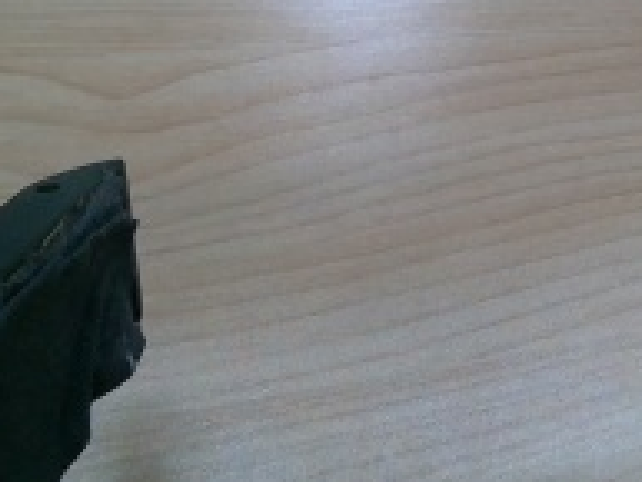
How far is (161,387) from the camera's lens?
0.121m

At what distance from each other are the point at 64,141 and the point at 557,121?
10.9cm

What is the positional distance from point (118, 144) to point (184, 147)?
0.013 metres

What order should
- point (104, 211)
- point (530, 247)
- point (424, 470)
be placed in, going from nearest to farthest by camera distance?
point (104, 211)
point (424, 470)
point (530, 247)

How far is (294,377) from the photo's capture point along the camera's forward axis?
0.405 feet

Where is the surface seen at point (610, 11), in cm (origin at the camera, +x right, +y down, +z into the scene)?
(8.2, -6.5, 19.4)

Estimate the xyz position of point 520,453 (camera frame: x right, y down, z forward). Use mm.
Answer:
(33, 35, 119)

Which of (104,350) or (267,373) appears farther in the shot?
(267,373)

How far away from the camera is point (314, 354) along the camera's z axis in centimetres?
12.6

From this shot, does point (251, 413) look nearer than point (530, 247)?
Yes

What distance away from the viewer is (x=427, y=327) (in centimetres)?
13.1

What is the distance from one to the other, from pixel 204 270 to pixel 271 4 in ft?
0.264

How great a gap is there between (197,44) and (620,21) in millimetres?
115

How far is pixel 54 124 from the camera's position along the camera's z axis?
15.1cm

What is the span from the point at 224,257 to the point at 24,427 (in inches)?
2.64

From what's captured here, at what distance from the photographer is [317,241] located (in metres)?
0.140

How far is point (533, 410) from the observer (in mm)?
123

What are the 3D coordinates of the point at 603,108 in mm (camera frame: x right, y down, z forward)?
(69, -32, 170)

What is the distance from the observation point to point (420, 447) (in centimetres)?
11.8

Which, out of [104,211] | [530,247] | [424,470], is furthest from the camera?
[530,247]

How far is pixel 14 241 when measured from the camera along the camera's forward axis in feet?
0.242

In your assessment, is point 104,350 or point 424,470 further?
point 424,470

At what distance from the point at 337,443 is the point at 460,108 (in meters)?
0.085
